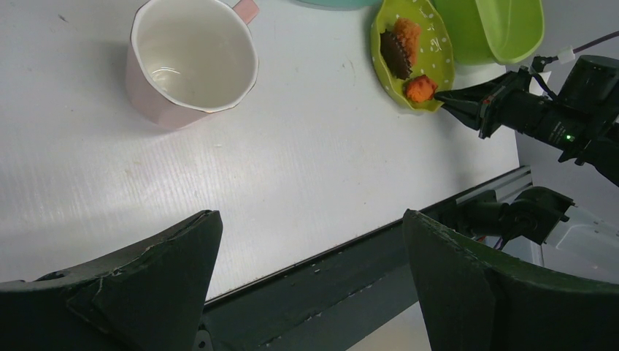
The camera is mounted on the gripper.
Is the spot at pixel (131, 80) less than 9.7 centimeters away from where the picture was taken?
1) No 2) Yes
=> 1)
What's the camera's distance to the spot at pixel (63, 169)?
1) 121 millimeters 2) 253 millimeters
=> 2)
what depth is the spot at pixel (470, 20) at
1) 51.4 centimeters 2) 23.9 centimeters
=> 1)
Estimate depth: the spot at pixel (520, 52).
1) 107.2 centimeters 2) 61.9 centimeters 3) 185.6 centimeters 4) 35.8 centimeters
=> 2)
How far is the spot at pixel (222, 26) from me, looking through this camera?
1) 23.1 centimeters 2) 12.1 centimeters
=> 1)
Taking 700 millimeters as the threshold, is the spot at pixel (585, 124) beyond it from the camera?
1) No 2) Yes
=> 1)
